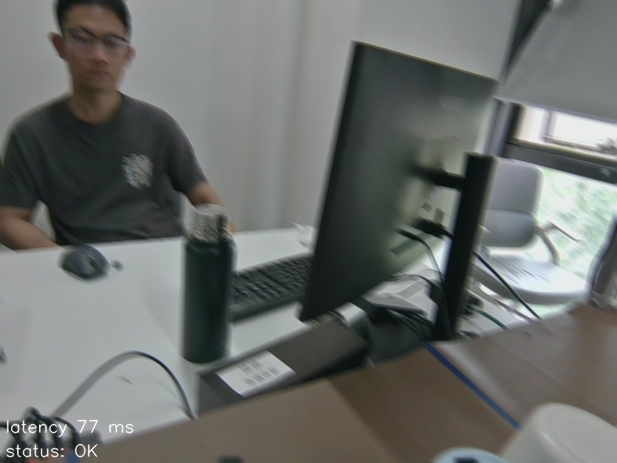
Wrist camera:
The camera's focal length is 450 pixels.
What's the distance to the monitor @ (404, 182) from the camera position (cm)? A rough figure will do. 59
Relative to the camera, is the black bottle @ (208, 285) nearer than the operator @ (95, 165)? yes
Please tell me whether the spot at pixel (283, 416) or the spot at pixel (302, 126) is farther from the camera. spot at pixel (302, 126)
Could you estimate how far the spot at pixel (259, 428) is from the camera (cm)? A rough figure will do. 41
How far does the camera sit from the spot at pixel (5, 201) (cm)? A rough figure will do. 117
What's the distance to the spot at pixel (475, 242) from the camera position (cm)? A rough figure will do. 66
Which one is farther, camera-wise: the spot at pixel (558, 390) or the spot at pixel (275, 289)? spot at pixel (275, 289)
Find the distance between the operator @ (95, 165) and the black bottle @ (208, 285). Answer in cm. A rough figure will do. 83
